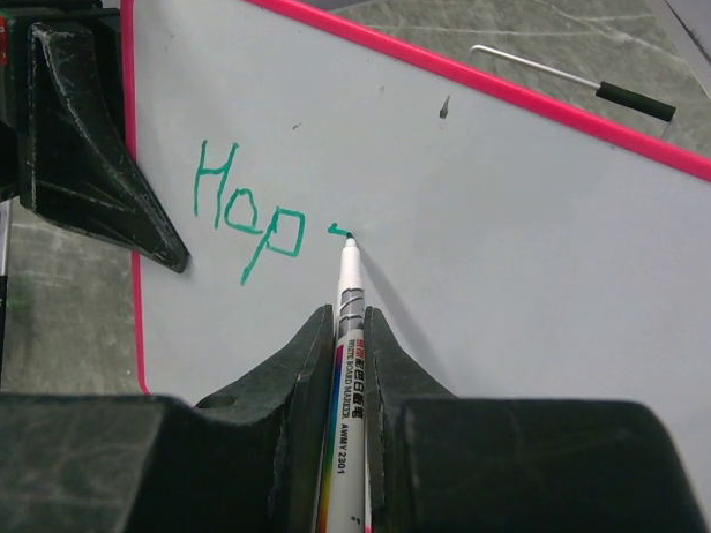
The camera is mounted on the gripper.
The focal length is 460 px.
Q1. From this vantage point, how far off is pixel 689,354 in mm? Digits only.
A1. 164

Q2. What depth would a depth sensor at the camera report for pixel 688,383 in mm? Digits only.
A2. 169

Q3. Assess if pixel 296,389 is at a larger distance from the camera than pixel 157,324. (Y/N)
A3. N

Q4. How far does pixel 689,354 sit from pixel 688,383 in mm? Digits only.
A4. 13

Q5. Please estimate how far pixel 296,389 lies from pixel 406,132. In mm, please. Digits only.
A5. 115

